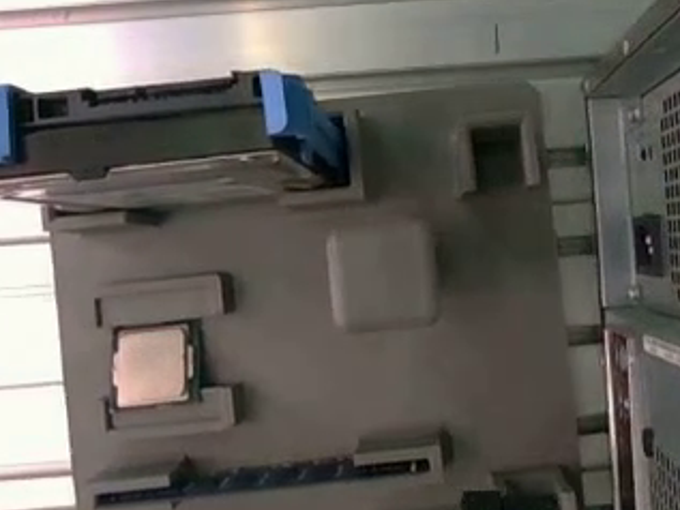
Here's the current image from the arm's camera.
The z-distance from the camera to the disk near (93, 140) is 231 mm.
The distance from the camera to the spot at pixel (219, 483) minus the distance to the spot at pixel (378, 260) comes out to 135 mm.
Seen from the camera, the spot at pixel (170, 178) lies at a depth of 260 mm.
